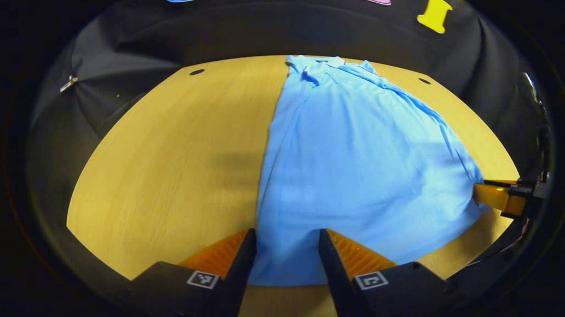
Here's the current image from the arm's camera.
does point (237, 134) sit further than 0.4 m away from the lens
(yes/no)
no

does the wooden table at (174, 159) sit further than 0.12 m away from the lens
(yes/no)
yes

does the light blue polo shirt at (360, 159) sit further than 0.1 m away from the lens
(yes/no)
yes

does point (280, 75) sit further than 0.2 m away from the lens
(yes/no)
yes

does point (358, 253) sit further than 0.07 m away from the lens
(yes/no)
yes

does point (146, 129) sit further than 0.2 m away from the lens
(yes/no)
yes

